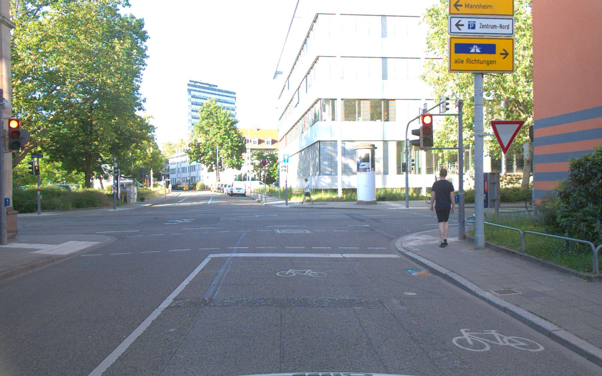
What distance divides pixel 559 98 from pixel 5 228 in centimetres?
1664

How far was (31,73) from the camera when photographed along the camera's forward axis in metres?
29.8

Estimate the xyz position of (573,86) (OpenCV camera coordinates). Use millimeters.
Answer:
(8095, -2860, 15332)

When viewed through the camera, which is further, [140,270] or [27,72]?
[27,72]

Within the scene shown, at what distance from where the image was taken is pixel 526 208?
15142mm

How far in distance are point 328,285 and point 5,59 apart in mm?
11806

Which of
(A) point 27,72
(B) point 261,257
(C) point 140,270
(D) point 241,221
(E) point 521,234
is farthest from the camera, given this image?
(A) point 27,72

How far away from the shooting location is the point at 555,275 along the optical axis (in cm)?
812

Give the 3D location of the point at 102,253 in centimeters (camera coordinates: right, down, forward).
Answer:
(-501, 162, 1244)

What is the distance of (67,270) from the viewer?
10.1m

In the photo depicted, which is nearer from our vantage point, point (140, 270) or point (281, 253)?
point (140, 270)

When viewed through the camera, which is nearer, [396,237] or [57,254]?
[57,254]

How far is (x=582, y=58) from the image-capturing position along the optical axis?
49.0 feet

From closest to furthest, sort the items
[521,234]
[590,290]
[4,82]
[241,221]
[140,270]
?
[590,290]
[140,270]
[521,234]
[4,82]
[241,221]

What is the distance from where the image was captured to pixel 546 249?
956cm

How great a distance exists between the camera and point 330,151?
47257mm

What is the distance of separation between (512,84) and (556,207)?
2367cm

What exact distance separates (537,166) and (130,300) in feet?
48.0

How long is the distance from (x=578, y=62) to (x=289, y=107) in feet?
199

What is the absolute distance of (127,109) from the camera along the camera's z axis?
3529 centimetres

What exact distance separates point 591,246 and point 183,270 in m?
7.30

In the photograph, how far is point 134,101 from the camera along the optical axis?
117 ft

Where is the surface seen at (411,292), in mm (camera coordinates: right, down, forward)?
(1590, 1546, 7597)
